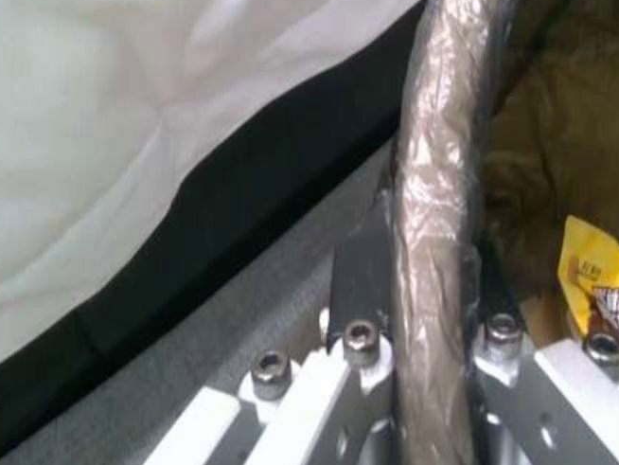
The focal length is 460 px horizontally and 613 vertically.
(1) Would the spot at pixel (167, 243) be more than 46 centimetres from the camera in this shot? Return a boolean.
Solution: false
(2) dist the spot at pixel (167, 243) to the spot at pixel (126, 119) in centimetres? Digits only.
Solution: 12.6
(3) From where this photo was taken, how far away is the spot at pixel (152, 207) in centimetres? Digits only.
Solution: 22.1
(4) I want the one farther from the camera, the spot at pixel (320, 254) or the spot at pixel (126, 119).
Solution: spot at pixel (320, 254)
(5) Which is nearer to the camera, would you say: the spot at pixel (79, 1) or the spot at pixel (274, 84)?
Solution: spot at pixel (79, 1)
(6) Distance of the spot at pixel (13, 108) from the lens in centimetres? Digits only.
Solution: 14.4
